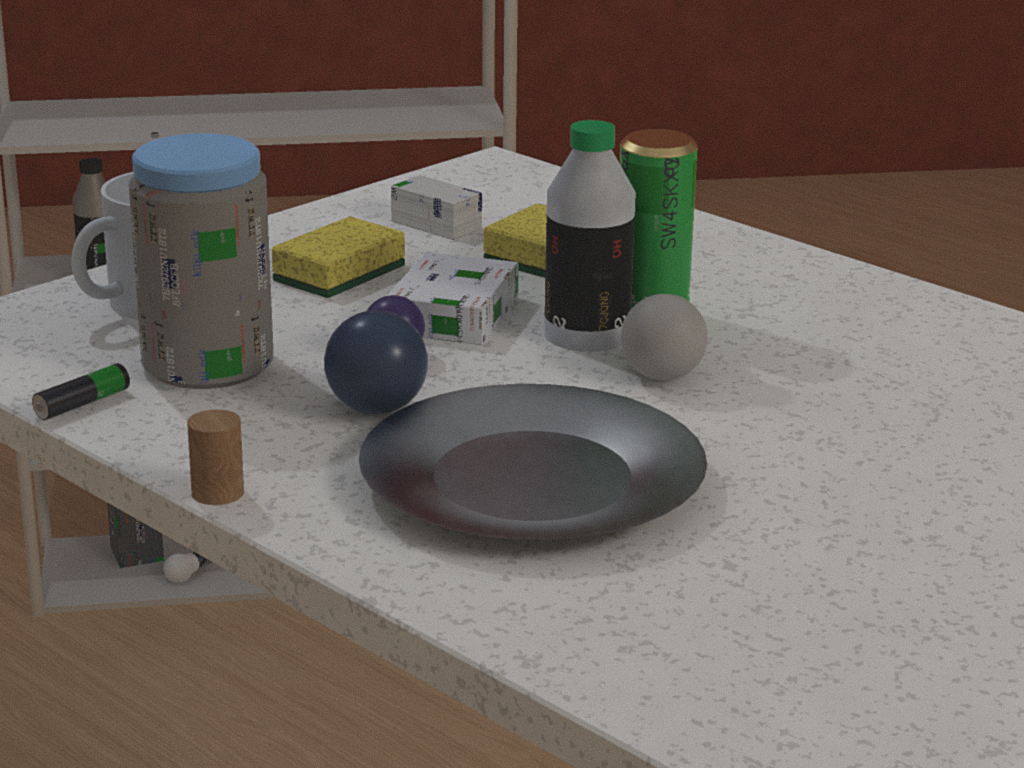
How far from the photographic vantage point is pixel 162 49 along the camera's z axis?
4288 mm

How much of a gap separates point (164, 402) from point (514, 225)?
35.0 centimetres

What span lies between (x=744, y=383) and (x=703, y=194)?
125.26 inches

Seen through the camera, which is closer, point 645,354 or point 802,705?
point 802,705

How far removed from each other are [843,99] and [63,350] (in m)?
3.391

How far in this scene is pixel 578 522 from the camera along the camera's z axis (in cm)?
115.9

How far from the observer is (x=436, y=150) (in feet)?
14.668

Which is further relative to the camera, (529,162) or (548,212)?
(529,162)

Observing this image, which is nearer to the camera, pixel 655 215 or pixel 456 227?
pixel 655 215

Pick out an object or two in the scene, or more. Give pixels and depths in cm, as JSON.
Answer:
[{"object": "can", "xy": [661, 210], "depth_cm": 140.1}, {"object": "jar", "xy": [201, 260], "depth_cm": 130.0}]

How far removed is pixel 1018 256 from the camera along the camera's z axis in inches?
164.26

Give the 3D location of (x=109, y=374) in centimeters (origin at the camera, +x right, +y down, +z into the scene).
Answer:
(-26.1, -0.6, 132.3)

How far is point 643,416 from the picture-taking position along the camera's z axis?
4.196ft

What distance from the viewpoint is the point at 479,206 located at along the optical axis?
161.5 cm

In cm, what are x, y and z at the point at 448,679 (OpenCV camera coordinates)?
(-3.3, 15.4, 106.1)

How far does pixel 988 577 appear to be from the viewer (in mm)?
1128

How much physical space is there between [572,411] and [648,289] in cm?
16.7

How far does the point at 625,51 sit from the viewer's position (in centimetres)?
444.2
